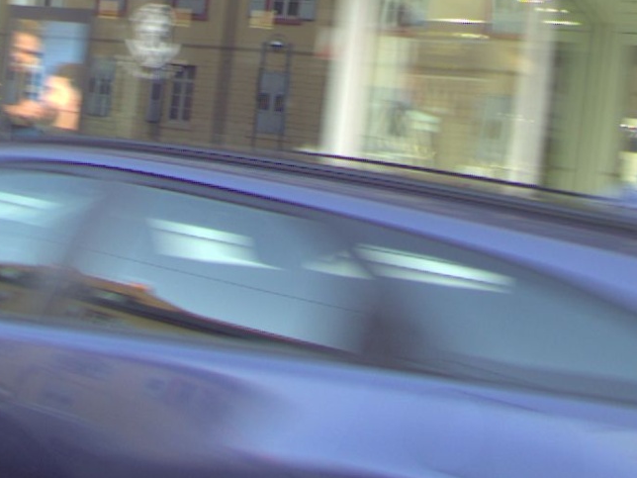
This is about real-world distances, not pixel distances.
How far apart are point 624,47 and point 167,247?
6.19 metres

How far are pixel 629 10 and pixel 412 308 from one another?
5.30 m

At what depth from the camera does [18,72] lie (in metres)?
7.49

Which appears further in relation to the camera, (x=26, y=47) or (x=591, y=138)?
(x=591, y=138)

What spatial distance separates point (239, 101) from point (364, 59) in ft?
26.8

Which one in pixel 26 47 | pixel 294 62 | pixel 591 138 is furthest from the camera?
pixel 294 62

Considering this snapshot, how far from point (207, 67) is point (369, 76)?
7365 millimetres

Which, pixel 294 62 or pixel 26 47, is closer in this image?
pixel 26 47

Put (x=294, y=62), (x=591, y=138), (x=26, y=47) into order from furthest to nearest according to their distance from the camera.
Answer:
(x=294, y=62) → (x=591, y=138) → (x=26, y=47)

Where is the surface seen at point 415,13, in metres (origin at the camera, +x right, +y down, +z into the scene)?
(0.67, -1.53, 6.93)

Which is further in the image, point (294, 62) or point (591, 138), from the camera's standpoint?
point (294, 62)

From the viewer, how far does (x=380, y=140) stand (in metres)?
6.52

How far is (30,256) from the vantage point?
402cm

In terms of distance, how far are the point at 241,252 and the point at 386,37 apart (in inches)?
141

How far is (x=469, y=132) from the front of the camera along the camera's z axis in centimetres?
849

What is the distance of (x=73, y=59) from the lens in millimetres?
7262

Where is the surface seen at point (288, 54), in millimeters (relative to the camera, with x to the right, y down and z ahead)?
(-484, -2740, 15075)

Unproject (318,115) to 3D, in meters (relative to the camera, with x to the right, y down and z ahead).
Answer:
(-0.04, -1.80, 14.88)

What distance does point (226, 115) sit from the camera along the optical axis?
1395cm

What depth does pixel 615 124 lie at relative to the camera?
807 cm

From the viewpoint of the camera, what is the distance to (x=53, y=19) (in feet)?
23.9

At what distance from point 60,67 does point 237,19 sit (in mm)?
6844

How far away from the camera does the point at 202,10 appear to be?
13334 millimetres
